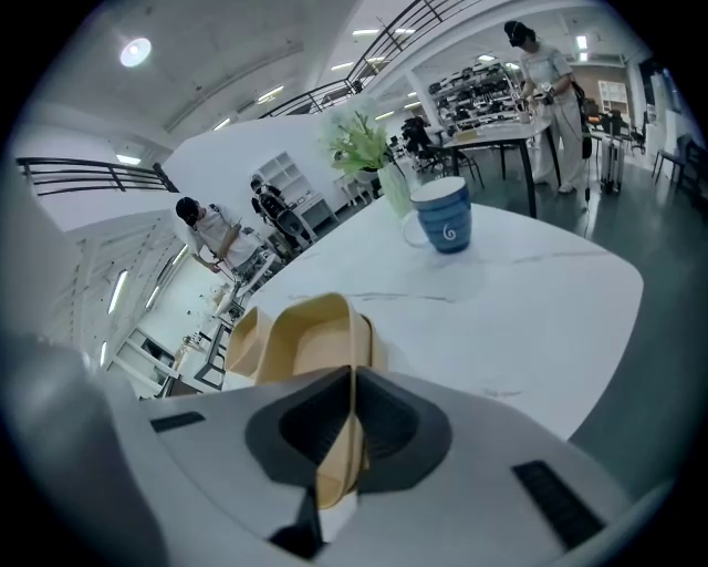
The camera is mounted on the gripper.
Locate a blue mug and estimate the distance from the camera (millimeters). x=445, y=216, 178 mm
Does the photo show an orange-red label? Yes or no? no
